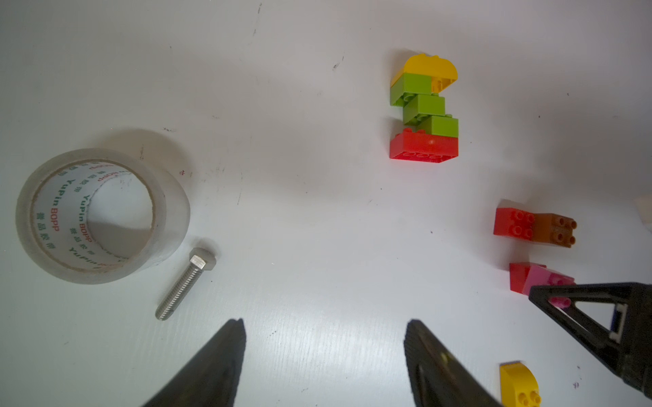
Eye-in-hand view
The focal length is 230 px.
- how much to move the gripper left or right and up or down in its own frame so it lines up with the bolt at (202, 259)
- left 0.109 m; down 0.045 m
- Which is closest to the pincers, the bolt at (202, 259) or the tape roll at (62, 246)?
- the bolt
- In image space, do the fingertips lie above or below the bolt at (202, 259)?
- below
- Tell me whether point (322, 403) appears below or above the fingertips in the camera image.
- below
